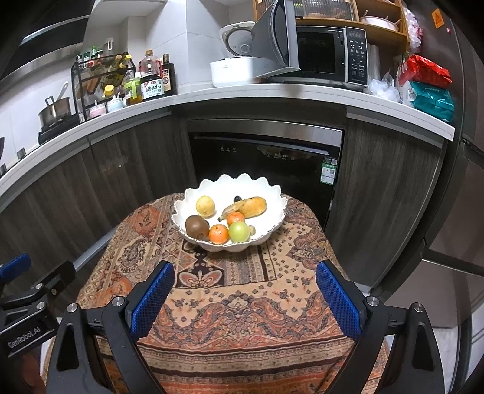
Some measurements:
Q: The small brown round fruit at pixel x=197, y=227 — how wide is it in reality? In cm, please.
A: Around 5.5 cm.
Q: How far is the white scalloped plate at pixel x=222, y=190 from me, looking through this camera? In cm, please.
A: Around 56.3 cm.
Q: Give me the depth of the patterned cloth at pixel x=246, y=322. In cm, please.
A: Around 27.9 cm.
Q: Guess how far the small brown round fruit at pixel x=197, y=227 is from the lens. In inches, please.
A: Around 15.8 in.
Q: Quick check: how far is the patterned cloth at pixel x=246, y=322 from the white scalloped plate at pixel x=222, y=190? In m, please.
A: Around 0.384 m.
